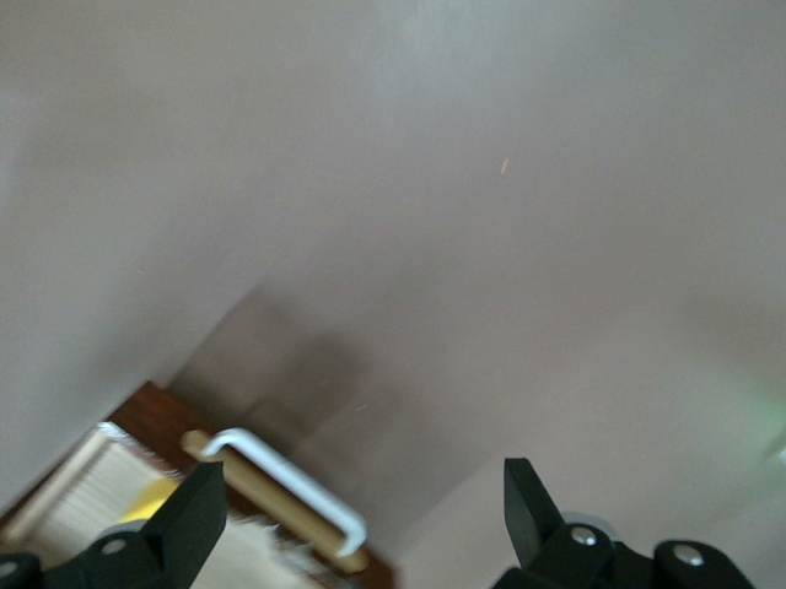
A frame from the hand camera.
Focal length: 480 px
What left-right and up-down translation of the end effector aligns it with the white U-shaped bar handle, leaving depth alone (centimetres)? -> 7.4 left, then 13.8 down
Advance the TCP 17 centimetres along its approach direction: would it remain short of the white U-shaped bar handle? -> Yes
